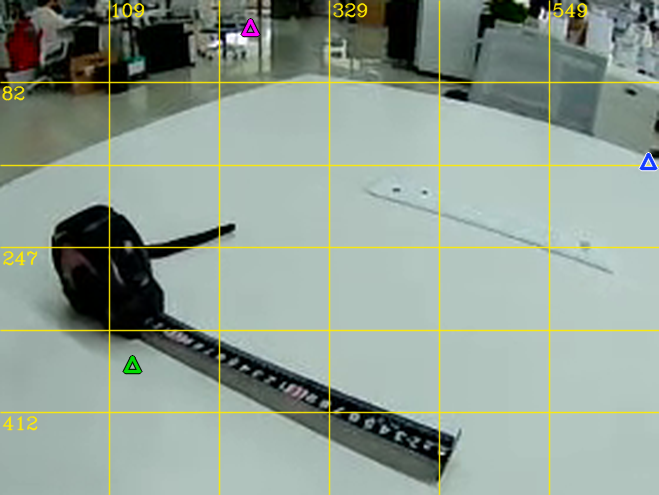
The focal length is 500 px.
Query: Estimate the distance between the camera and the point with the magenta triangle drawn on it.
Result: 223.0 inches
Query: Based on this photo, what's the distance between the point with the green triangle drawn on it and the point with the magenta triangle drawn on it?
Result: 239.8 inches
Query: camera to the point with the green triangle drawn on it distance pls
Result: 12.5 inches
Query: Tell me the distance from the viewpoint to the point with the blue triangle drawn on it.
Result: 34.1 inches
